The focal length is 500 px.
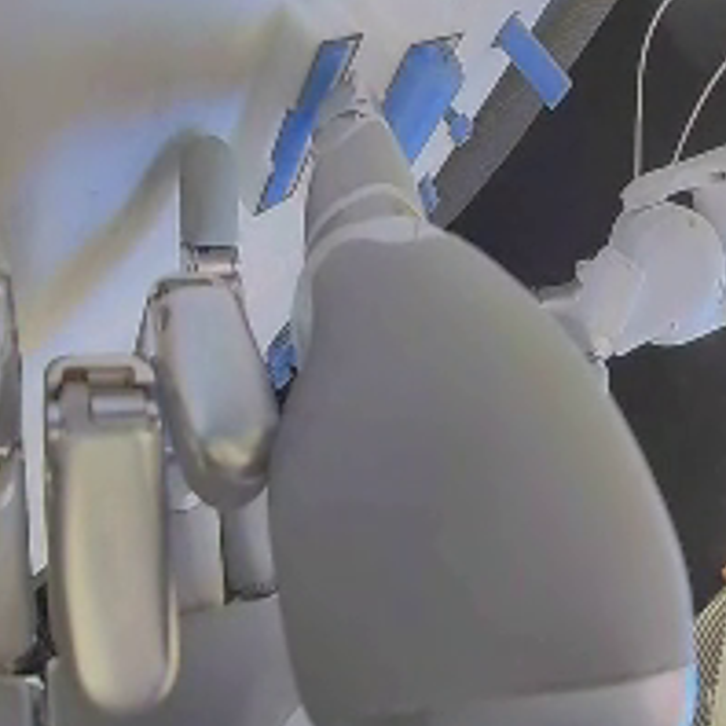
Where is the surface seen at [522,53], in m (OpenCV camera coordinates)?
(0.084, -0.124, 0.226)

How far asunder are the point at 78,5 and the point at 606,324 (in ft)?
1.211

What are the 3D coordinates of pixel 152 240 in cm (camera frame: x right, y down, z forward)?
(-6.2, -2.8, 13.4)

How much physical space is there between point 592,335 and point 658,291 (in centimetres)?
5.7

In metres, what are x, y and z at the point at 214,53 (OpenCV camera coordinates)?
(-0.033, -0.056, 0.099)

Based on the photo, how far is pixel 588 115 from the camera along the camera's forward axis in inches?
28.85

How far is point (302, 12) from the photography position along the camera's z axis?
0.109 meters

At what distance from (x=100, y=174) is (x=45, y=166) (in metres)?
0.016

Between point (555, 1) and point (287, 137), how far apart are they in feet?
0.990

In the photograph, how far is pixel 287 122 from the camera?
125 millimetres

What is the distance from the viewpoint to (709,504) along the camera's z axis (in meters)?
1.015

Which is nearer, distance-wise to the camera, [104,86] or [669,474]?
[104,86]

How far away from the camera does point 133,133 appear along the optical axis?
0.320ft

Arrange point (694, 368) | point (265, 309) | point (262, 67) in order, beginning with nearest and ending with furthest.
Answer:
1. point (262, 67)
2. point (265, 309)
3. point (694, 368)

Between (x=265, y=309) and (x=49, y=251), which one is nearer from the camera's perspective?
(x=49, y=251)

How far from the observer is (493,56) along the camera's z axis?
0.891ft

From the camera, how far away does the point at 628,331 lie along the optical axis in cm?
34.8

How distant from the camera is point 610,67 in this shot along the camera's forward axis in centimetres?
67.1

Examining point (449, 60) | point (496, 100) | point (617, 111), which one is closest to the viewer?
point (449, 60)

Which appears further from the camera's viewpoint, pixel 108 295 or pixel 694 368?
pixel 694 368

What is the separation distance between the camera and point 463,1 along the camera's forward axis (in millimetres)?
180

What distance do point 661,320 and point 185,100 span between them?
0.351 meters
